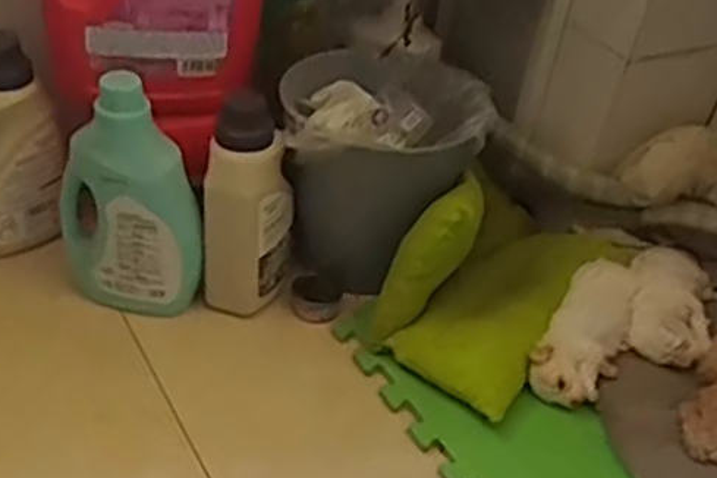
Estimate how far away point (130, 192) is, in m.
0.982
